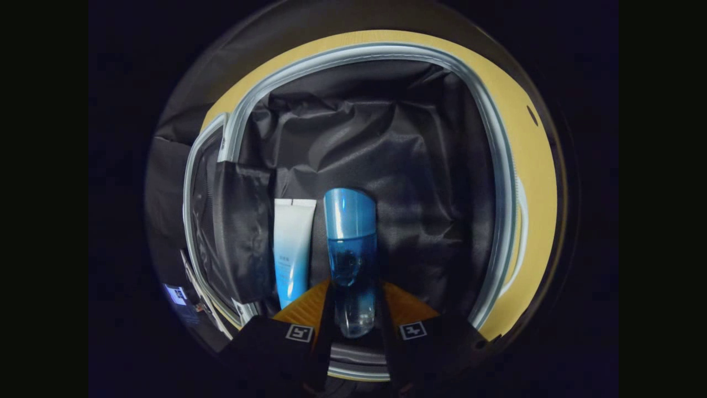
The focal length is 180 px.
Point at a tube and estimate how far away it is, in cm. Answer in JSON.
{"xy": [300, 232], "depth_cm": 16.3}
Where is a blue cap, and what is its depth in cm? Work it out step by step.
Position in the image: (349, 206)
Opposite edges: (325, 214), (375, 212)
Size in the image = sqrt((375 - 325)^2 + (214 - 212)^2) = 50 px
True size: about 3.7 cm
Distance from the camera = focal length * true size / size in the image = 180 * 3.7 / 50 = 13.3 cm
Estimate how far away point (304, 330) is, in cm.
7.3
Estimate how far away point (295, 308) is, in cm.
10.2
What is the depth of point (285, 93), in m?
0.148
